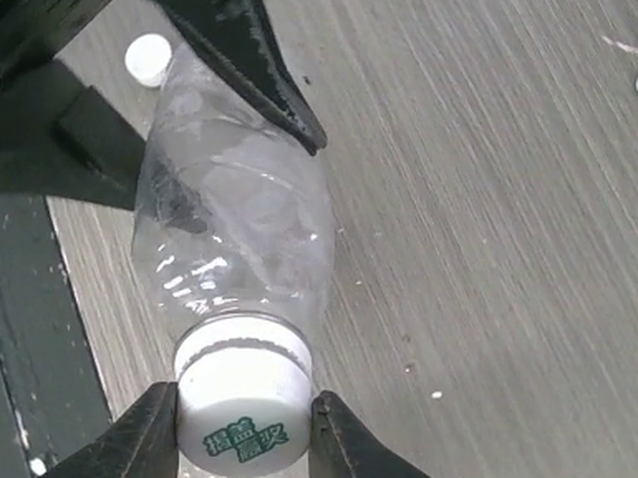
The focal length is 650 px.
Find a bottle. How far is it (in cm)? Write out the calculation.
Location: (232, 241)
Endpoints: (133, 255), (330, 271)
Size in pixels = √((330 - 133)² + (271 - 255)²) = 198 px
True size ≈ 5.3 cm
Distance = focal length · true size / size in pixels = 650 · 5.3 / 198 = 17.4 cm
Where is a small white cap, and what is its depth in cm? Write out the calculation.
Location: (148, 57)
Endpoints: (140, 81), (155, 34)
Size in pixels = √((155 - 140)² + (81 - 34)²) = 49 px
True size ≈ 3.3 cm
Distance = focal length · true size / size in pixels = 650 · 3.3 / 49 = 43.8 cm
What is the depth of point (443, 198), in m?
0.392
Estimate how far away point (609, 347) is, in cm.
36.4
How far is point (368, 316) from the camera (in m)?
0.389
